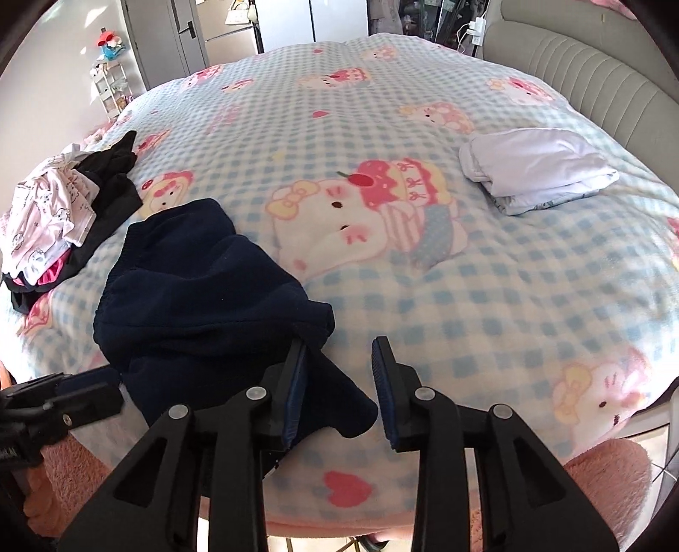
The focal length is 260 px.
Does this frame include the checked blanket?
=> yes
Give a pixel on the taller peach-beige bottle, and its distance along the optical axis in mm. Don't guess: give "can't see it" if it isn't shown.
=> can't see it
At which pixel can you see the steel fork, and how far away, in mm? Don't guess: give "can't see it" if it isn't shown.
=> can't see it
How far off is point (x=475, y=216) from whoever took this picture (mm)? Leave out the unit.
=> 267
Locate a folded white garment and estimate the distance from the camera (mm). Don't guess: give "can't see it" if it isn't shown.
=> (x=540, y=169), 238 mm
